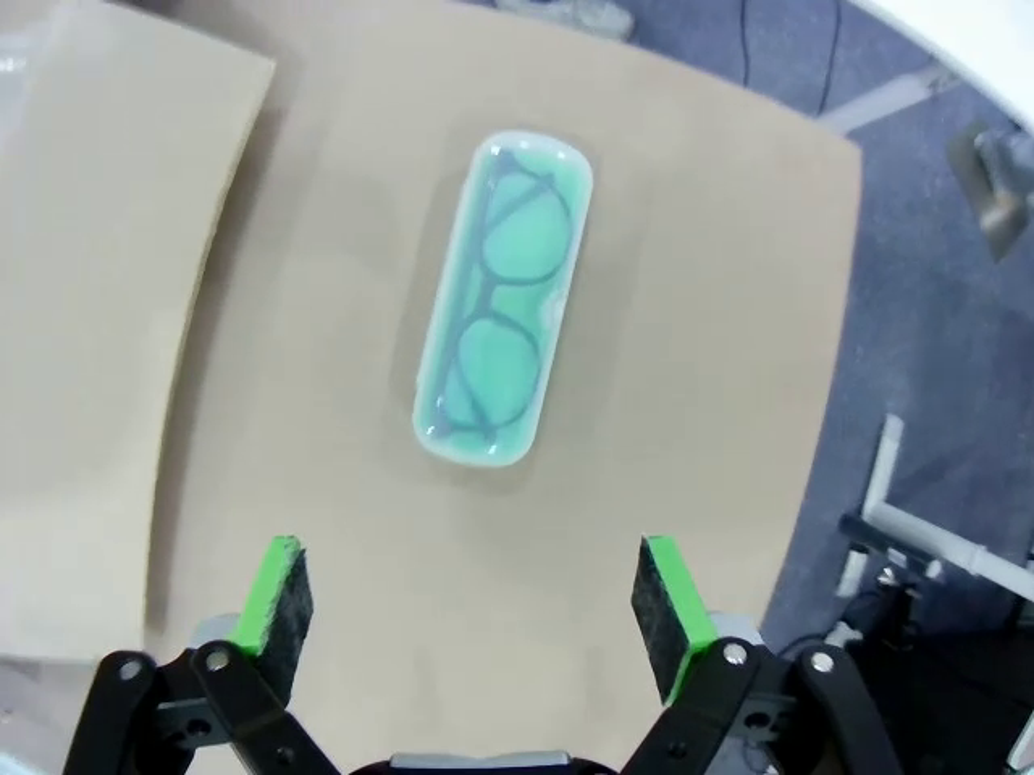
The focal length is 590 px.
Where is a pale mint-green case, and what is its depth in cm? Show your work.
Location: (504, 286)
Edge pixels: (462, 462), (540, 135)
Span in the image = sqrt((540 - 462)**2 + (462 - 135)**2) = 336 px
Actual span ~ 17.0 cm
Distance from the camera = focal length * actual span / span in the image = 590 * 17.0 / 336 = 29.9 cm
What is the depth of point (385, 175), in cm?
28.0
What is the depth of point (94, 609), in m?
0.243
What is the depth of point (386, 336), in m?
0.289
